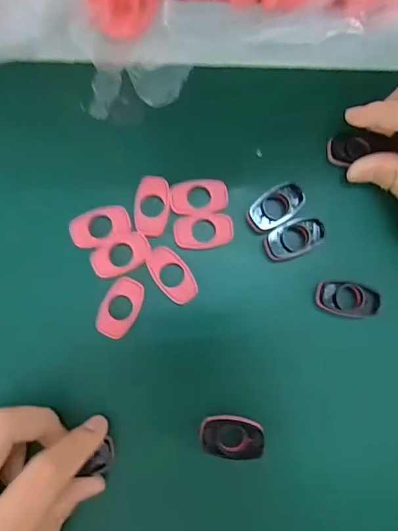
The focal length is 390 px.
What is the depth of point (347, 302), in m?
0.210
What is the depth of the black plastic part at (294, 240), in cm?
21.3
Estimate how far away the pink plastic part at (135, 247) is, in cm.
21.2
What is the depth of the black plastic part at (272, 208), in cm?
21.4
